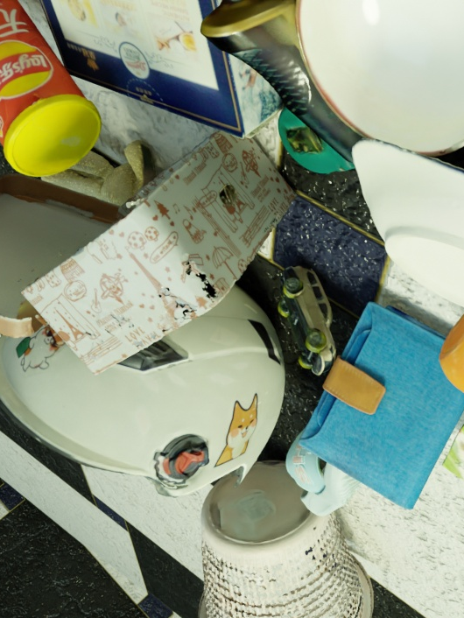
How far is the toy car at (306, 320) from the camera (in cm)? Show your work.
Edges: (287, 267), (327, 371)
Real span ≈ 9.0 cm
Apparent span = √((327 - 287)² + (371 - 267)²) = 111 px
Focal length ≈ 800 px
Depth = focal length × real span / apparent span = 800 × 9.0 / 111 = 64.9 cm
